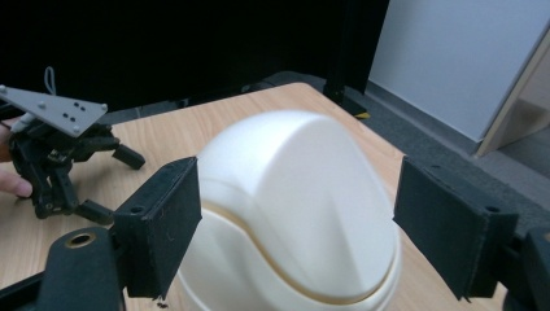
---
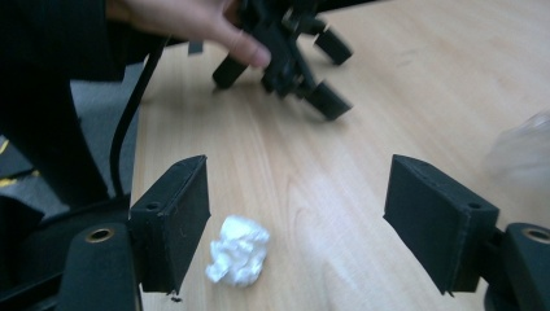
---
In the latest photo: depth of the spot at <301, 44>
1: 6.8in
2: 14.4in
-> 2: 14.4in
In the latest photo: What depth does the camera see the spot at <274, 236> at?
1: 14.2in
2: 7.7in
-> 2: 7.7in
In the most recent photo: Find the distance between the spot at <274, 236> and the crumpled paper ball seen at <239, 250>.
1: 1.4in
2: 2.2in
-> 1: 1.4in
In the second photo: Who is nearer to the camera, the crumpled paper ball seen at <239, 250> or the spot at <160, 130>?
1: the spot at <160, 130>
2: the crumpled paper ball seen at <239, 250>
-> 2: the crumpled paper ball seen at <239, 250>
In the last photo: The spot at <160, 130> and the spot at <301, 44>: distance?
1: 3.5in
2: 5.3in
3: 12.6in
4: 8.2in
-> 4: 8.2in
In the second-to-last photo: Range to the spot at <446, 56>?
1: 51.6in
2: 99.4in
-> 1: 51.6in
